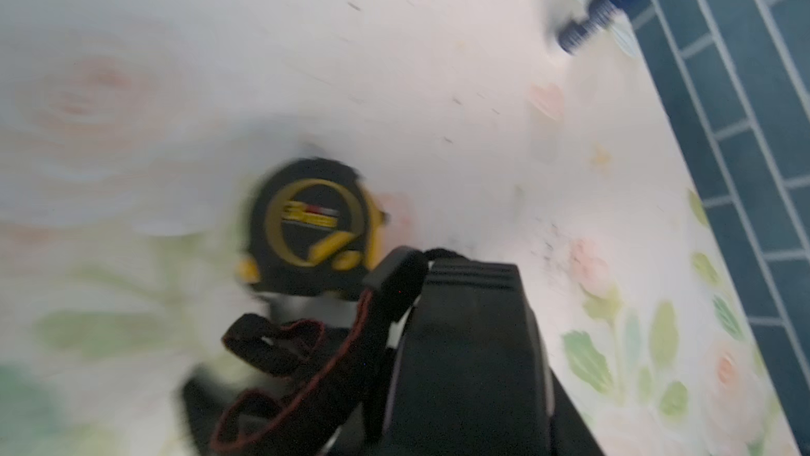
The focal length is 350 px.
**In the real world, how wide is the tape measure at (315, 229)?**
5.7 centimeters

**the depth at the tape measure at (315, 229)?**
It's roughly 16.5 centimeters from the lens.

